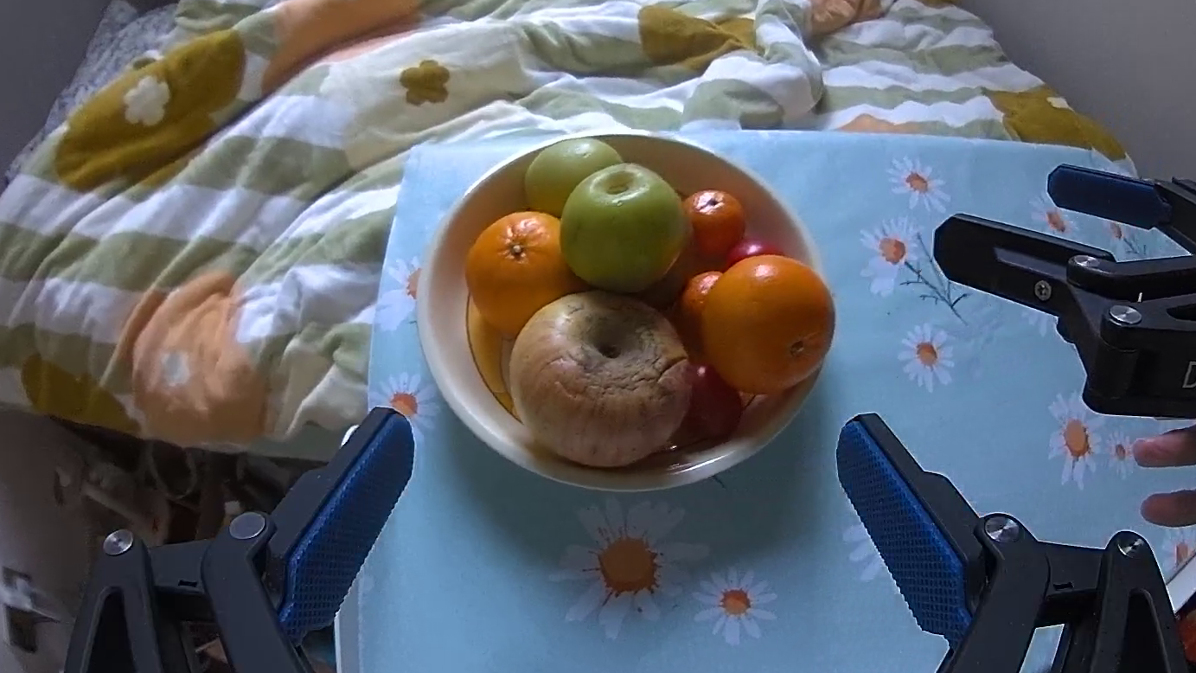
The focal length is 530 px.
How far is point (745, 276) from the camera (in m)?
0.207
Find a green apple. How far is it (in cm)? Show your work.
Location: (623, 230)
Endpoints: (576, 274), (667, 183)
Span in the image = sqrt((667 - 576)**2 + (274 - 183)**2) = 129 px
Actual span ~ 5.2 cm
Distance from the camera = focal length * actual span / span in the image = 530 * 5.2 / 129 = 21.4 cm
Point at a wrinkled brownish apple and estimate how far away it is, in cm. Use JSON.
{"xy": [599, 382], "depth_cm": 18.4}
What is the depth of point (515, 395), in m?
0.200
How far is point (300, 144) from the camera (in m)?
0.552
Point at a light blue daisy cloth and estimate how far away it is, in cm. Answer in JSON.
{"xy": [566, 656], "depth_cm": 18.1}
